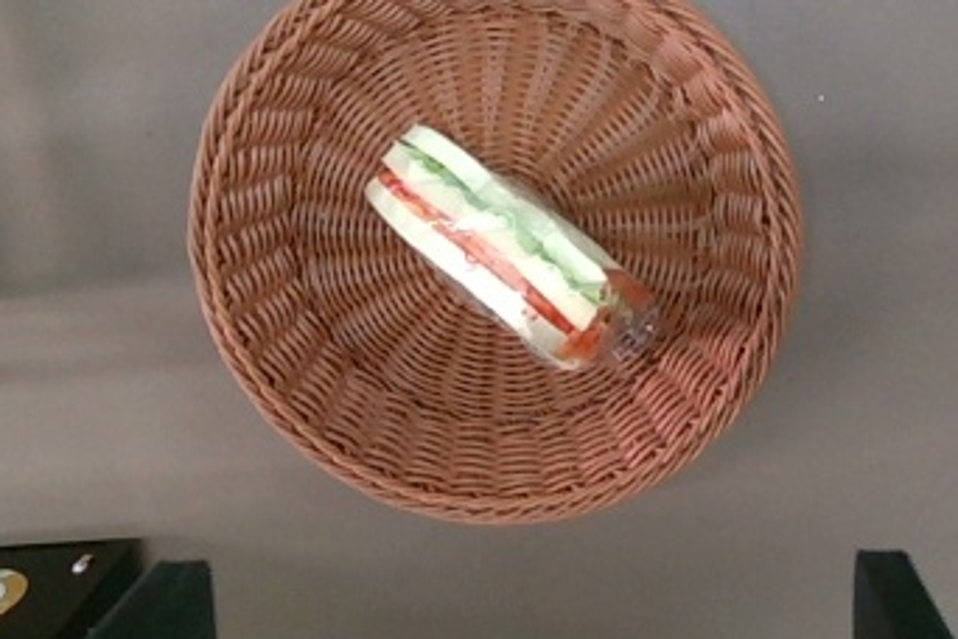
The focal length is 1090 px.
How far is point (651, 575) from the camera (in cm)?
61.6
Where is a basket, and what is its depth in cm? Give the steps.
Location: (303, 351)
Endpoints: (189, 229), (802, 229)
Size in the image = 802 - 189 = 613 px
Physical size ≈ 29.7 cm
Distance = focal length · physical size / size in the image = 1090 · 29.7 / 613 = 52.8 cm
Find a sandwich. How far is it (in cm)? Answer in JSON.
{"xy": [502, 253], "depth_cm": 48.1}
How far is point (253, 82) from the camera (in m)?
0.51
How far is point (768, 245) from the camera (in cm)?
53.0
